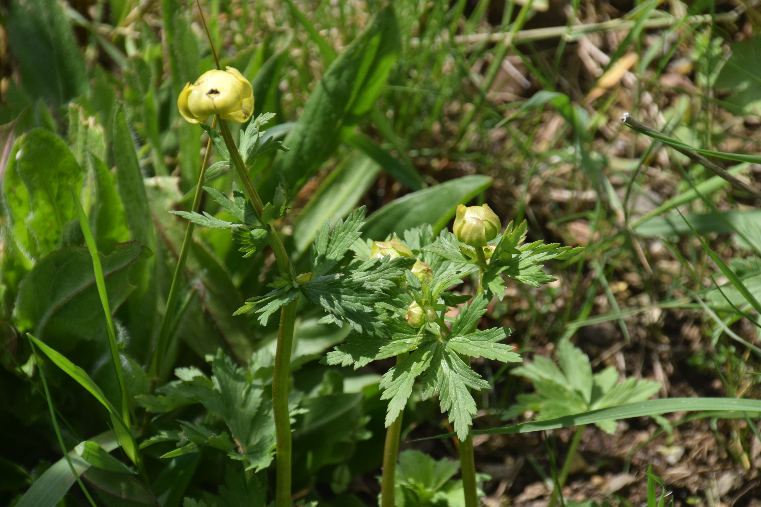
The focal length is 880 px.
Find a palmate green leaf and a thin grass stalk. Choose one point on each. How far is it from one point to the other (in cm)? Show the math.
Palmate green leaf: at (577, 387), depth ≈ 43.3 cm
Thin grass stalk: at (109, 326), depth ≈ 36.0 cm
Gap in the image plane ≈ 21.2 cm
Depth gap = 43.3 - 36.0 = 7.3 cm
Total distance = √(gap in the image plane² + depth gap²) = √(21.2² + 7.3²) = 22.4 cm
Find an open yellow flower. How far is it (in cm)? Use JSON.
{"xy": [217, 96], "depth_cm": 29.6}
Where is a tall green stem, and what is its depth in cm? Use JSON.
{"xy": [178, 277], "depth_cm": 36.5}
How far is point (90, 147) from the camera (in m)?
0.448
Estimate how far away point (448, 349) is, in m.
0.326
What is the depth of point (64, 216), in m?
0.433
